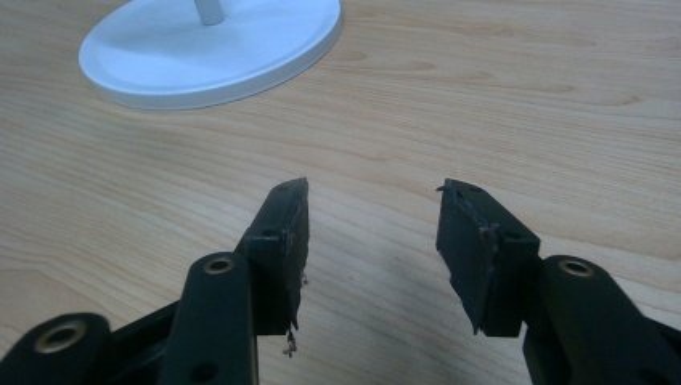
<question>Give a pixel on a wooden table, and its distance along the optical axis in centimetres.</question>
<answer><521, 105>, 20 cm</answer>
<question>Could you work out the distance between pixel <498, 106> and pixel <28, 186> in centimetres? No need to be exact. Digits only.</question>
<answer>27</answer>
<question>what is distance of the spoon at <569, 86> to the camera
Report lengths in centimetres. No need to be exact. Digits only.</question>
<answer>not in frame</answer>
